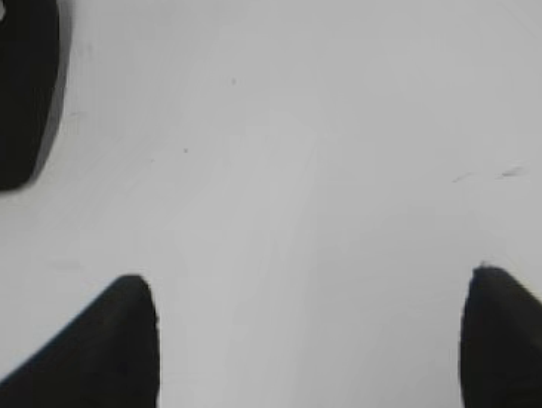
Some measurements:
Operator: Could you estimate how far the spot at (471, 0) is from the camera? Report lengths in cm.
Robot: 44.8 cm
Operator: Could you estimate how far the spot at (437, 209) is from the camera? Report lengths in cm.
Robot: 37.5 cm
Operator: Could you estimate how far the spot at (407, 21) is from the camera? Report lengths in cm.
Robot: 44.3 cm
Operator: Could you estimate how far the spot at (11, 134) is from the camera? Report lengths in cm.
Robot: 37.5 cm
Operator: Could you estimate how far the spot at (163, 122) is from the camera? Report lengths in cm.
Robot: 41.6 cm
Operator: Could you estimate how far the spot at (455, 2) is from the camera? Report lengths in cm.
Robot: 44.8 cm
